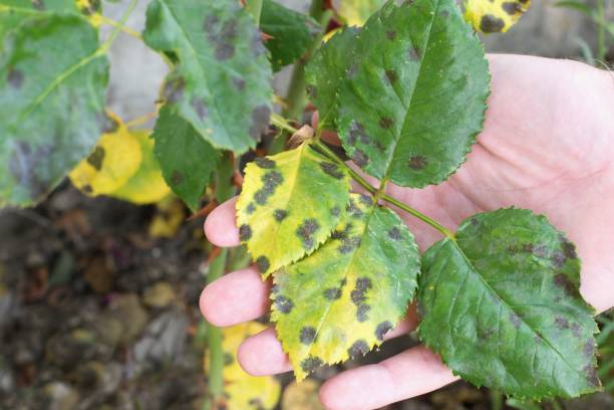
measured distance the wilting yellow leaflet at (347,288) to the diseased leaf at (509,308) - 6 cm
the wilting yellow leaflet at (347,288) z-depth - 35 cm
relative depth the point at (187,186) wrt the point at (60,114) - 8 cm
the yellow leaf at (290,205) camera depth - 35 cm
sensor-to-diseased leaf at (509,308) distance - 35 cm
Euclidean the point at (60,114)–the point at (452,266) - 15 cm
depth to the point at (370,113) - 35 cm
